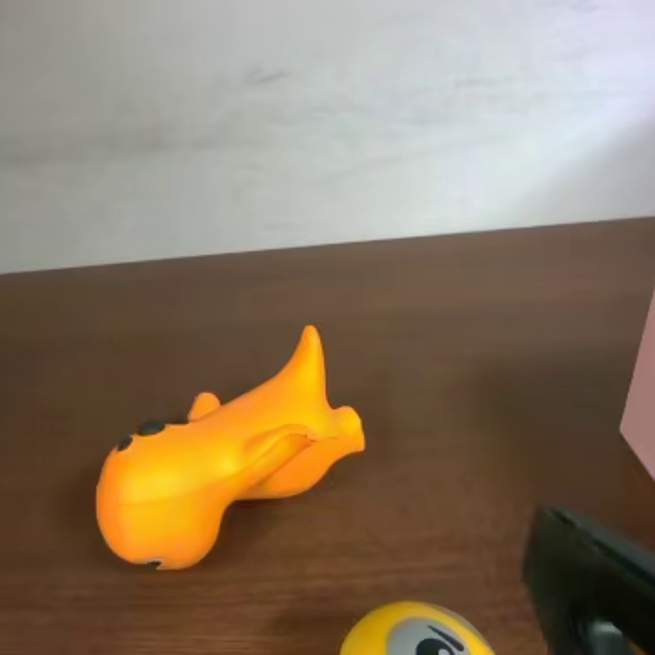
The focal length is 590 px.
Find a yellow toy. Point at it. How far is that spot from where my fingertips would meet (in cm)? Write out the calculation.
Where the fingertips would meet: pixel (245, 538), depth ≈ 9.5 cm
Yellow toy: pixel (255, 446), depth ≈ 28.2 cm
Ahead = object depth - fingertip depth = 28.2 - 9.5 = 18.7 cm
Right of the fingertips ≈ 0.3 cm
Down from the fingertips ≈ 2.2 cm
Total distance = sqrt(ahead^2 + right^2 + down^2) = sqrt(18.7^2 + 0.3^2 + 2.2^2) = 18.8 cm
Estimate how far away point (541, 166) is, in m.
0.562
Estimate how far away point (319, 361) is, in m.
0.321
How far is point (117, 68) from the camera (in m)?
0.540
